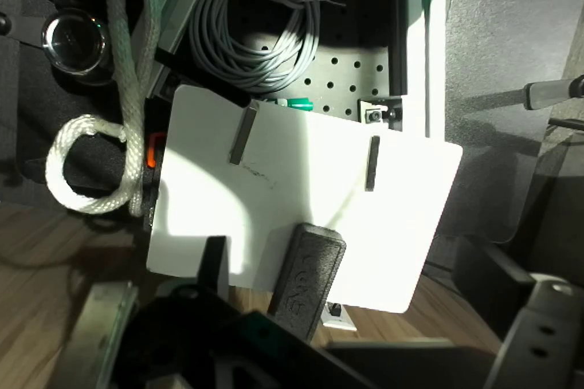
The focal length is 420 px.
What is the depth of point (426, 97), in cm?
42.5
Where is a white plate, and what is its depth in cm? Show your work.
Position in the image: (418, 189)
Edges: (161, 176), (435, 230)
Size in pixels = √((435 - 161)² + (230 - 176)²) = 279 px
True size ≈ 30.2 cm
Distance from the camera = focal length · true size / size in pixels = 420 · 30.2 / 279 = 45.5 cm
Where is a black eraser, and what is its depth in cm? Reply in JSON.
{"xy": [310, 275], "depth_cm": 44.0}
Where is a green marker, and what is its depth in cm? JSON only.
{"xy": [299, 103], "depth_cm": 44.9}
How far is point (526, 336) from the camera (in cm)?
9.0
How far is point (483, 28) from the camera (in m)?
0.49
